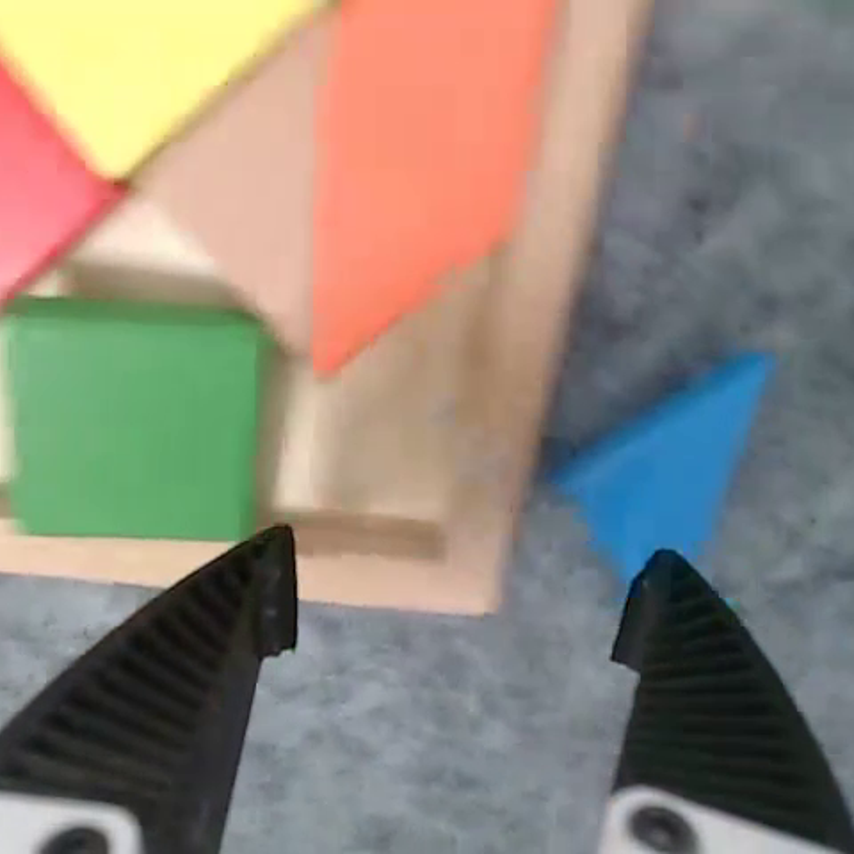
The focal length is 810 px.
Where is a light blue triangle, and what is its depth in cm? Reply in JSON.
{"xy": [671, 470], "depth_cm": 12.6}
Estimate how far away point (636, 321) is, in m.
0.124
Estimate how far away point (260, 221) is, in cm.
11.4
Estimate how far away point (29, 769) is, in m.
0.080
